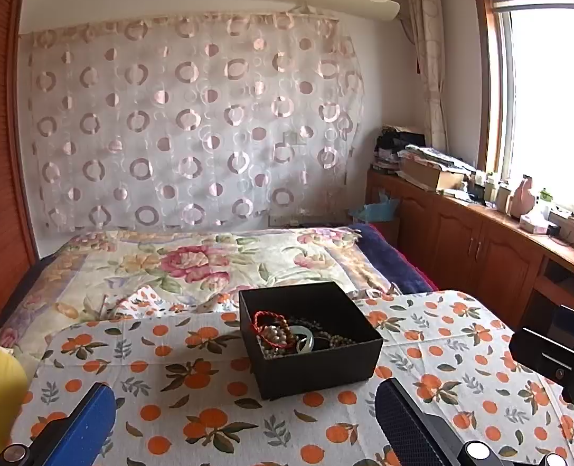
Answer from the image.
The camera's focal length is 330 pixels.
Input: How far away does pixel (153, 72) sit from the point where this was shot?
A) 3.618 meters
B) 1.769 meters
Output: B)
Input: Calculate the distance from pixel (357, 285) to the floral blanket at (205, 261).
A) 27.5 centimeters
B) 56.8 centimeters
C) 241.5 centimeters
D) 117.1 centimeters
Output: B)
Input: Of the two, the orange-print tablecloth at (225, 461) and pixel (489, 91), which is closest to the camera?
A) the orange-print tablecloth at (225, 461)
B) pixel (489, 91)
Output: A)
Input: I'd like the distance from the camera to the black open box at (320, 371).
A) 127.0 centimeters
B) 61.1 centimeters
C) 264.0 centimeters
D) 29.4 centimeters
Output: D)
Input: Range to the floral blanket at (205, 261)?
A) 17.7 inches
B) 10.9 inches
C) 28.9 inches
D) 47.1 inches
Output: D)
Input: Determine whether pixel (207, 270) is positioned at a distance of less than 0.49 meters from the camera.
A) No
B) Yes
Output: A)
